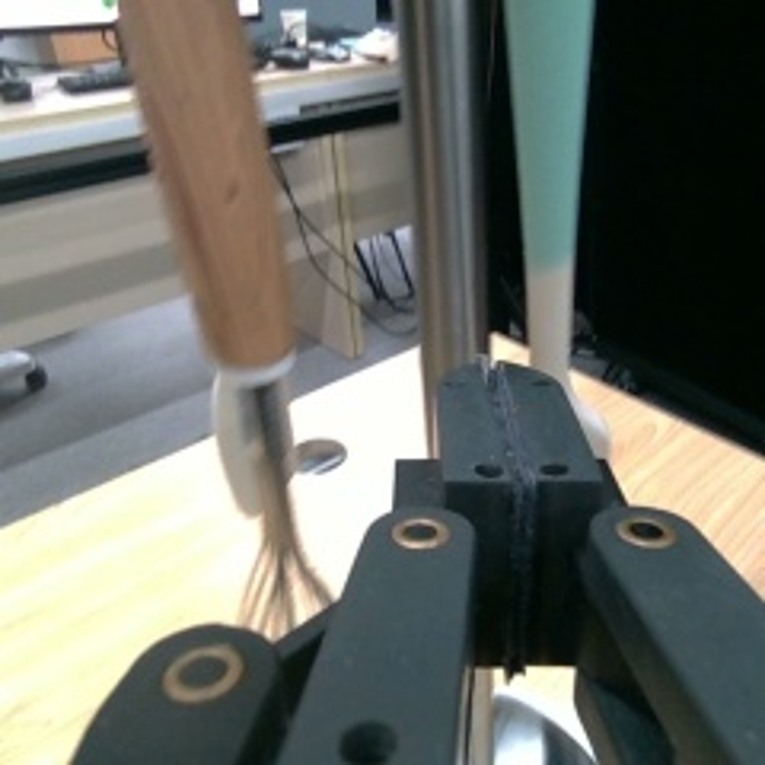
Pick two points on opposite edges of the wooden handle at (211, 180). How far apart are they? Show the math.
Physical size: about 1.7 cm
Endpoints: (160, 190), (270, 169)
Size in the image = sqrt((270 - 160)^2 + (190 - 169)^2) = 112 px
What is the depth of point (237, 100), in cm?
9.8
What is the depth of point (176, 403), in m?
1.69
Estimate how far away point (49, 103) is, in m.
1.28
